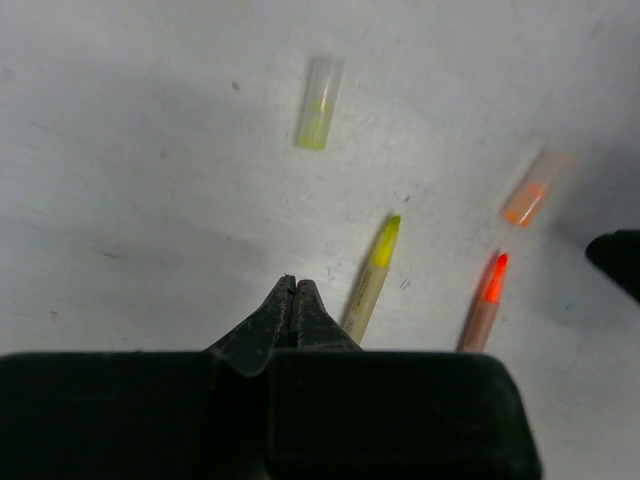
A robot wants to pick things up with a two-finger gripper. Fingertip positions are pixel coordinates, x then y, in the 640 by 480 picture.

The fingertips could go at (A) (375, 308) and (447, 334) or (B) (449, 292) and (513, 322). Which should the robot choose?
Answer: B

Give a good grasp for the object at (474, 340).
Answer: [[458, 296], [509, 303]]

